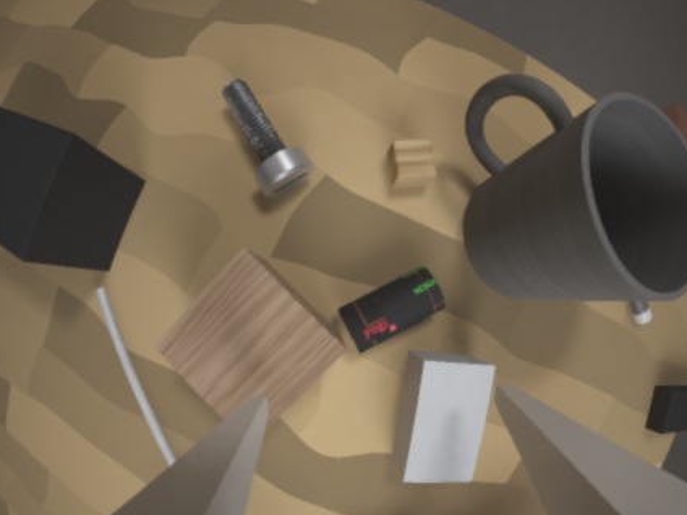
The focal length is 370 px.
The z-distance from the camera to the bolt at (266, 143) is 18.3 cm.
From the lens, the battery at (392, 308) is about 17.4 cm away.
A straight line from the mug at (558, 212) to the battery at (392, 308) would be 9.0 cm long.
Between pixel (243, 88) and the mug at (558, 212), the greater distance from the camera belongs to pixel (243, 88).
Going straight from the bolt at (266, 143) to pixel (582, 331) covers 22.8 cm.
